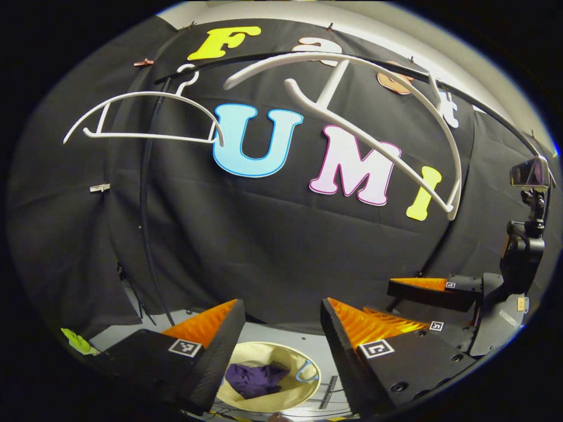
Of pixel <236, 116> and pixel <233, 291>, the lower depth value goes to pixel <236, 116>.
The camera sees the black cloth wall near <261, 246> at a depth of 0.708 meters.
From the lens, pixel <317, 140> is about 0.600 meters away.
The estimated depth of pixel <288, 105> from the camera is 0.565 meters.
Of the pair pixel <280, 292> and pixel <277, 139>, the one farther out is pixel <280, 292>.
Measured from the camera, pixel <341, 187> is 0.641 meters away.
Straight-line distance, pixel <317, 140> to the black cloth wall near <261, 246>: 0.491 meters.
